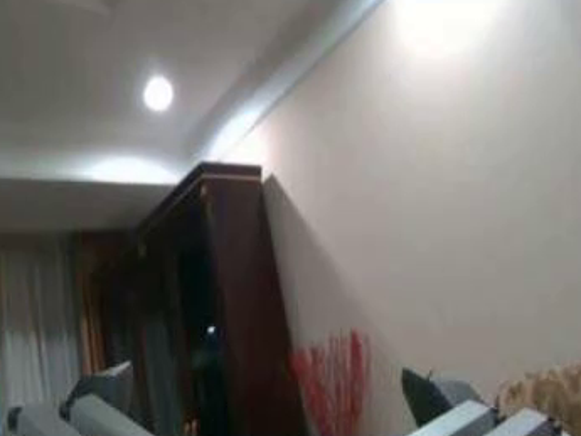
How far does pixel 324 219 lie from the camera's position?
2934 millimetres

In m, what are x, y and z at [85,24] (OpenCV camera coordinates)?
(-0.978, -0.691, 2.499)

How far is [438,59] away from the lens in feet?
8.012

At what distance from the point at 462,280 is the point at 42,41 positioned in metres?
2.062

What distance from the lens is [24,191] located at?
3.165 metres

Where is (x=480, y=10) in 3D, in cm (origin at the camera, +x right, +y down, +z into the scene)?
(76.6, -63.3, 230.1)

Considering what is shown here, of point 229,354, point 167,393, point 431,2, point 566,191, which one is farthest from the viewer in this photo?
point 167,393

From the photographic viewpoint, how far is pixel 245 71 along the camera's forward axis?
3.289 metres

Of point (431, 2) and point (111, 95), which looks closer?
point (431, 2)

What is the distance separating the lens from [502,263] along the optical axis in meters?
2.229

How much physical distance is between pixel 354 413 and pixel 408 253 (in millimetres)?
618

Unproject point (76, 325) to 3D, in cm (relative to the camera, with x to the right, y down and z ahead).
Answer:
(-162.4, 61.4, 401.5)

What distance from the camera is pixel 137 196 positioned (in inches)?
145.76

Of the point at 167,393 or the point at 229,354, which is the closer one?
the point at 229,354

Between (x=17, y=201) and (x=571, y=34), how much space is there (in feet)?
9.754

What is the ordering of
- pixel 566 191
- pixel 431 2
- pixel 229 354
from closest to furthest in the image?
pixel 566 191, pixel 431 2, pixel 229 354

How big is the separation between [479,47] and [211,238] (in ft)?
4.772

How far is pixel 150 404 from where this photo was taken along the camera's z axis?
3342 millimetres

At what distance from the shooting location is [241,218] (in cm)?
305.7

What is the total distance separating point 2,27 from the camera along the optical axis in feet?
7.640

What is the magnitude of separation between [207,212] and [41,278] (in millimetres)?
1768

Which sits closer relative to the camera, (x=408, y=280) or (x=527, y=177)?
(x=527, y=177)

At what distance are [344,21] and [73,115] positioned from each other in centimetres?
160.1
